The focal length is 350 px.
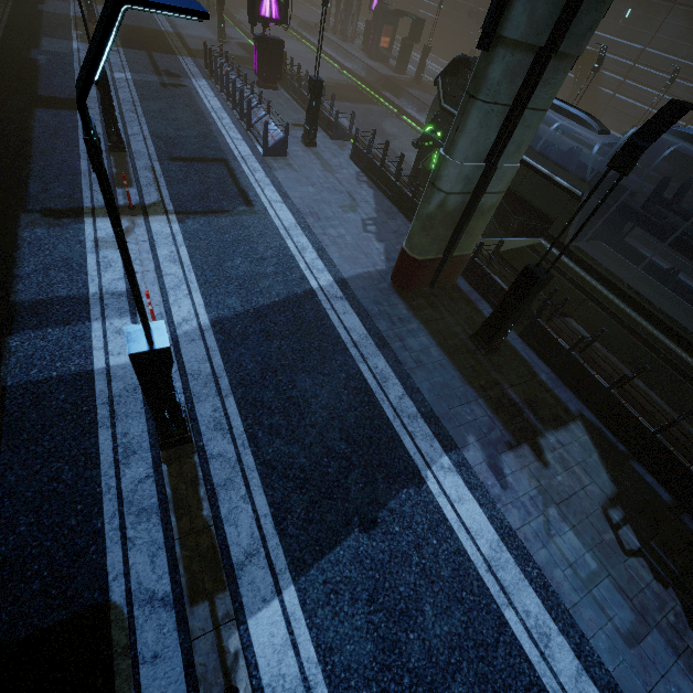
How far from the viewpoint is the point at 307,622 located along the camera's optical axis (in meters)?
4.84

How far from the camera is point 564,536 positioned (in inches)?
254

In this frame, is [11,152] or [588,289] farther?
[11,152]

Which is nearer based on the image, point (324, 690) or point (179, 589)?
point (324, 690)

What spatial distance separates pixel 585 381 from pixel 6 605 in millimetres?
11221

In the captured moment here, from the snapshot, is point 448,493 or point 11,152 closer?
point 448,493

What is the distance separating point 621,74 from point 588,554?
36163 millimetres

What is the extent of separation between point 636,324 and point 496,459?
5.18m

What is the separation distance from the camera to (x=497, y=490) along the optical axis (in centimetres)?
677

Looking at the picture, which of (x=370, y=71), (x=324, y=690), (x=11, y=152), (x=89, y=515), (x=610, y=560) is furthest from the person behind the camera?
(x=370, y=71)

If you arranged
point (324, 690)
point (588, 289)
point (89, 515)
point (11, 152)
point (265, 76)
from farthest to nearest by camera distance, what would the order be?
point (265, 76)
point (11, 152)
point (588, 289)
point (89, 515)
point (324, 690)

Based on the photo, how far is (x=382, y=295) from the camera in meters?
9.96

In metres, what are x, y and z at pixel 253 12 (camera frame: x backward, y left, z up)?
(-17.45, 4.60, 16.47)

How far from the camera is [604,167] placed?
35.9 ft

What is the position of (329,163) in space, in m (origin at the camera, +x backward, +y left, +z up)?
(-15.08, 0.73, 7.79)

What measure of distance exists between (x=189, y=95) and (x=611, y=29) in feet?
106

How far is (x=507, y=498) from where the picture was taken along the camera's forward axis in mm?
6705

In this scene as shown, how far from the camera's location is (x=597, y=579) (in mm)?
6073

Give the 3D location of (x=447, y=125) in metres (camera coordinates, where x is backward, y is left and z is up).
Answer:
(-12.54, -3.57, 7.83)

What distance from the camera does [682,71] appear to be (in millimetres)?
24237

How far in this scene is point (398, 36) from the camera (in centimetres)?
4608

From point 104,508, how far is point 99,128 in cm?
1398

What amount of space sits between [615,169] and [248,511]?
8.35m
